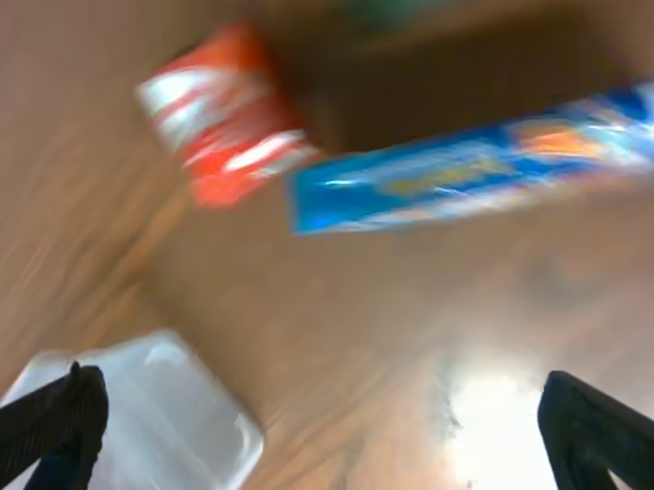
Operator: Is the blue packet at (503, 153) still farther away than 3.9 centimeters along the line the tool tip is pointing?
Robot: Yes
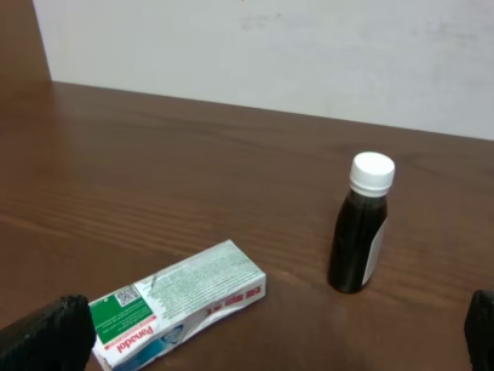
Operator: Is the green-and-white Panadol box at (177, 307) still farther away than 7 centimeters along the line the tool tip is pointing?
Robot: Yes
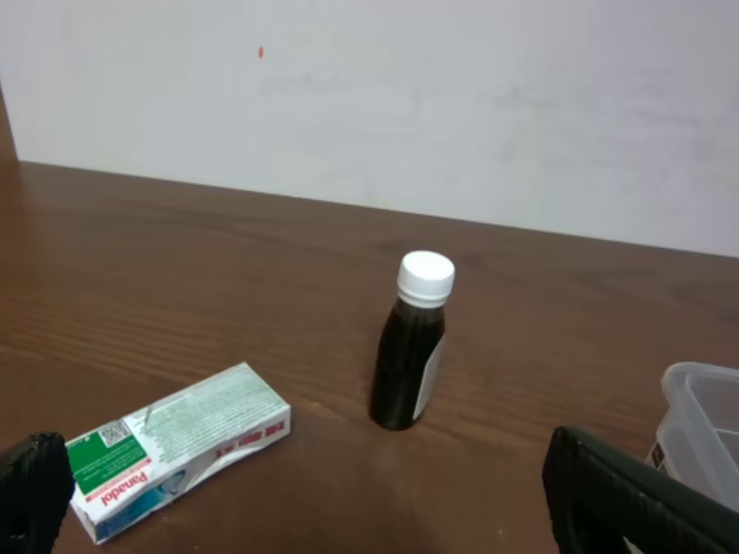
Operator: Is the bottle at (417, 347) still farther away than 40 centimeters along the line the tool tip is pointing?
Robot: No
